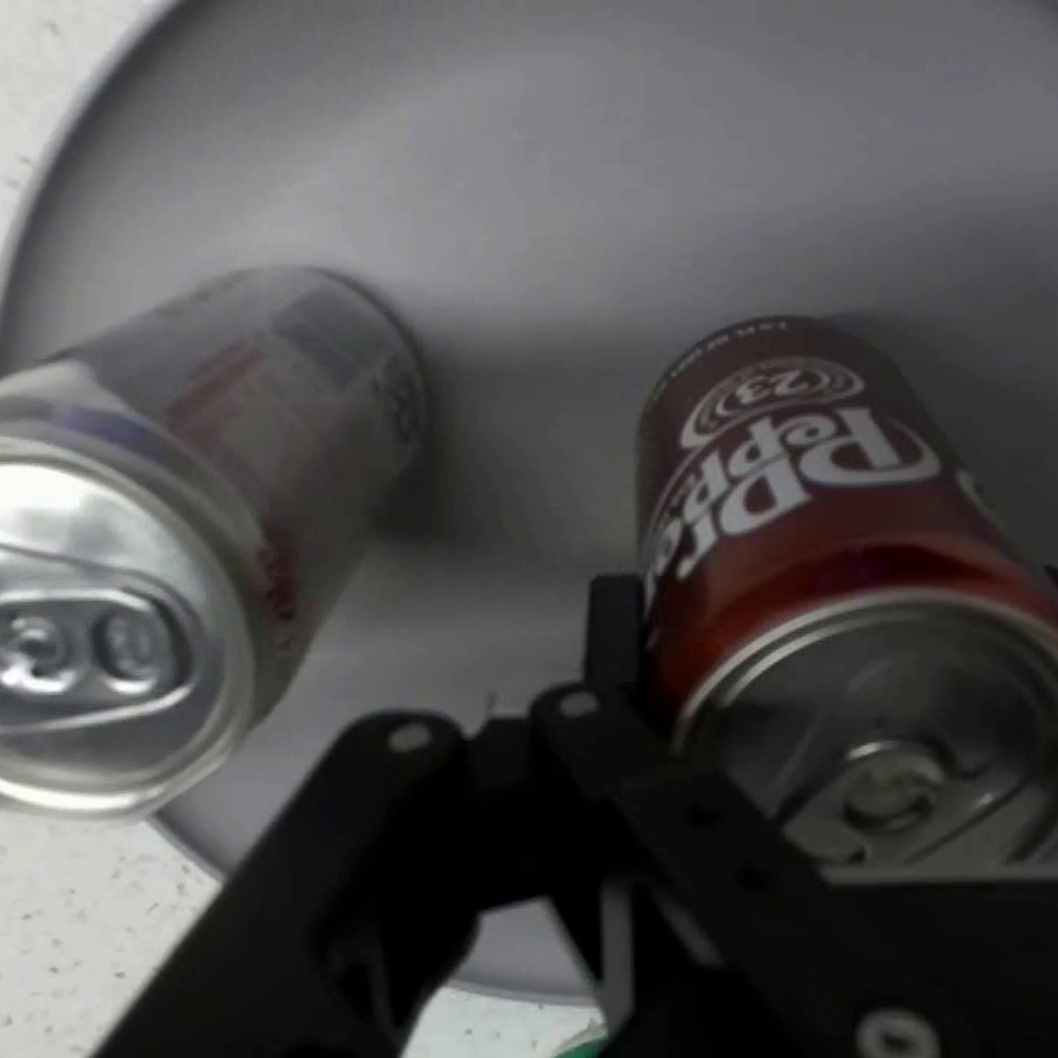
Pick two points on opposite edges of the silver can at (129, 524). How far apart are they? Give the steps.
True span ≈ 5.3 cm
Edges: (40, 365), (246, 733)
Span in pixels = √((246 − 40)² + (733 − 365)²) = 422 px
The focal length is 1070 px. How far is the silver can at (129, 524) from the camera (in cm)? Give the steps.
Distance from the camera = focal length × true span / span in pixels = 1070 × 5.3 / 422 = 13.4 cm
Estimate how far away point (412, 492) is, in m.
0.236
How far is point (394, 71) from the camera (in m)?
0.201
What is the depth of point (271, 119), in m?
0.202
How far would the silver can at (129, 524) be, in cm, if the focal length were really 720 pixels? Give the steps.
Distance from the camera = focal length × true span / span in pixels = 720 × 5.3 / 422 = 9.0 cm
